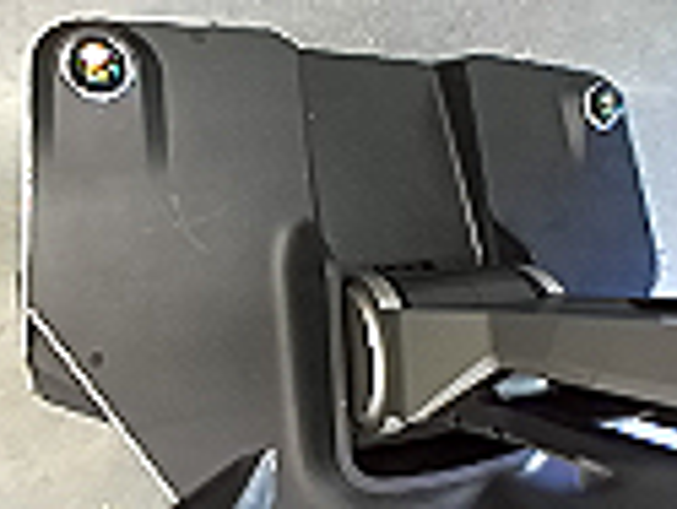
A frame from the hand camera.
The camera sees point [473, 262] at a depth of 527 mm.
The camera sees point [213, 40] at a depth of 438 mm.
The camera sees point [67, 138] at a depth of 382 mm.
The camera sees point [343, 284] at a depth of 388 mm.
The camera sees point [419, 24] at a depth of 844 mm.
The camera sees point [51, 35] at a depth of 389 mm.
